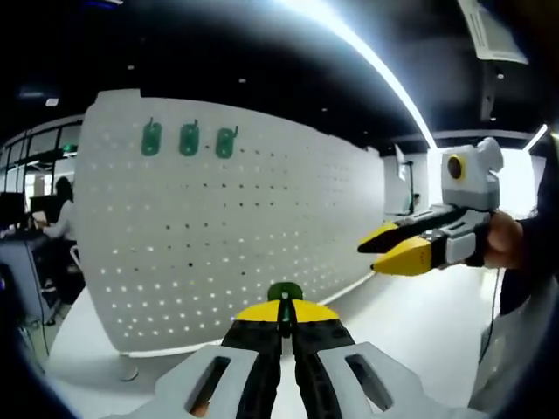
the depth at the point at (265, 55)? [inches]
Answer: Close to 63.9 in.
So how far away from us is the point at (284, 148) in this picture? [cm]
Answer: 29.2 cm.
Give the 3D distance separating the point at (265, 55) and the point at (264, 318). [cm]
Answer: The distance is about 249.5 cm.
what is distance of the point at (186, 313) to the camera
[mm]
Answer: About 211 mm.
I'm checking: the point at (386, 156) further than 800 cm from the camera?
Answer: no
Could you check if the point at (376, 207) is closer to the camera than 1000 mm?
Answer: yes
